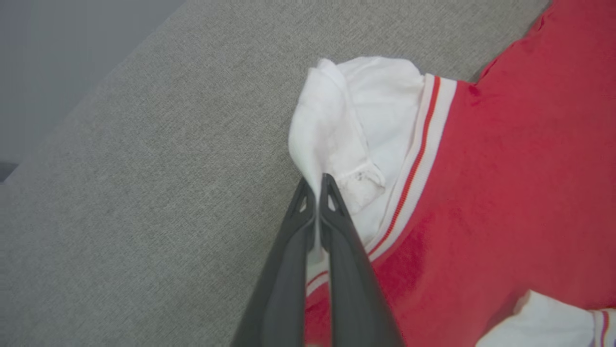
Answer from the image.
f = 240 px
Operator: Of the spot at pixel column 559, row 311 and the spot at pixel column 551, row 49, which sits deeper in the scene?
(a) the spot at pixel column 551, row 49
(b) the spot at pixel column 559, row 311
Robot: a
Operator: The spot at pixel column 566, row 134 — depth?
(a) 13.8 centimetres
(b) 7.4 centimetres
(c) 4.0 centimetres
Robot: a
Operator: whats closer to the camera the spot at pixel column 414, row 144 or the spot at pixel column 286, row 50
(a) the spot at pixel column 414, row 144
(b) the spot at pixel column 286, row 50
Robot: a
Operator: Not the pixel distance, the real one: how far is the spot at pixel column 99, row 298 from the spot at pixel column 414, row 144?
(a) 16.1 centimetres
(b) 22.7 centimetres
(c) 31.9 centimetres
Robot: b
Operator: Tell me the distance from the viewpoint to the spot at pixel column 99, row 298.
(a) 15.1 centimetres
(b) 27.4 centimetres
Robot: a
